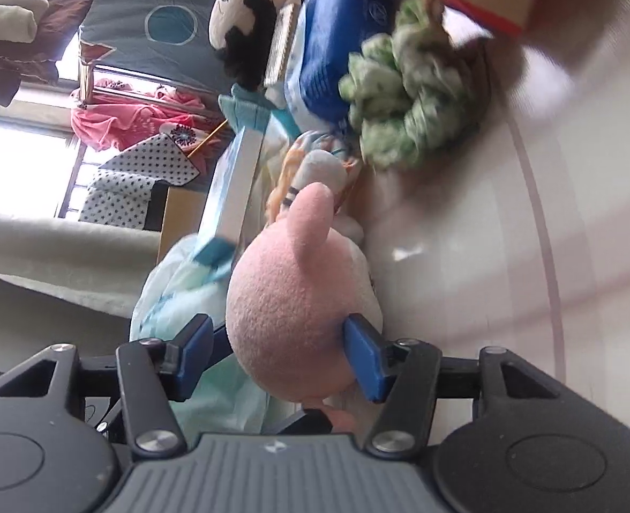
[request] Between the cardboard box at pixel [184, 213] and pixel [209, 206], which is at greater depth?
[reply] The cardboard box at pixel [184, 213]
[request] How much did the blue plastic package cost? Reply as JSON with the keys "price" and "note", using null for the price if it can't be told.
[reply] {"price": null, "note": "The price can't be told from the photo."}
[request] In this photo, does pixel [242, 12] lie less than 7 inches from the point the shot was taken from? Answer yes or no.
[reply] No
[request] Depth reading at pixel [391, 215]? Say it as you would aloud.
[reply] Eight inches
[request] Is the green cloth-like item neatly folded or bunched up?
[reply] Bunched up
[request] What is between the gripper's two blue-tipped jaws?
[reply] A round pink plush toy
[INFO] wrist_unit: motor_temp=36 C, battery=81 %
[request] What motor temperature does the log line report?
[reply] The log line reports a motor temperature of 36 C.
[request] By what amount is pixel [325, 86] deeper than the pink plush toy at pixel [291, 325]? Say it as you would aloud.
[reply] Three inches
